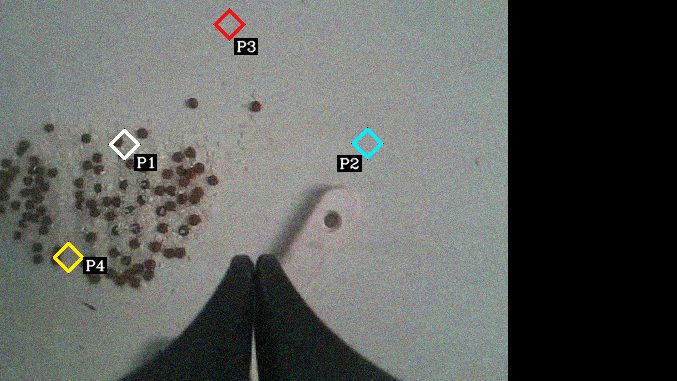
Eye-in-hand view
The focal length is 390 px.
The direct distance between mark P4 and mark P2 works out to 24.7 cm.
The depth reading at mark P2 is 25.6 cm.
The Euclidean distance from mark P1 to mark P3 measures 12.2 cm.
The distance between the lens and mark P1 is 31.0 cm.
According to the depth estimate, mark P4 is 31.7 cm from the camera.
